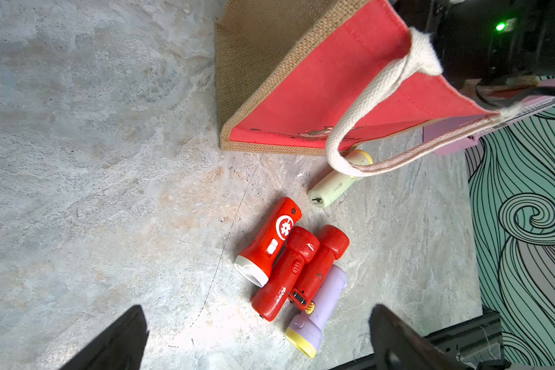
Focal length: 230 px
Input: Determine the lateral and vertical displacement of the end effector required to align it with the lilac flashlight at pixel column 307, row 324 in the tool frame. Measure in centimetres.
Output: 7.0 centimetres right / 21.5 centimetres down.
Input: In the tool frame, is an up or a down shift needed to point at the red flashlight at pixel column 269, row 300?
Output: Down.
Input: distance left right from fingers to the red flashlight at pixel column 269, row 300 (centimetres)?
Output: 1.6 centimetres right.
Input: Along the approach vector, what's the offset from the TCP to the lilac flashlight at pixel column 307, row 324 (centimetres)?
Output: 13.5 centimetres.
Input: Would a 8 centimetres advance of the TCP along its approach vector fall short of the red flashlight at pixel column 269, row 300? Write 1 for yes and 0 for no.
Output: 1
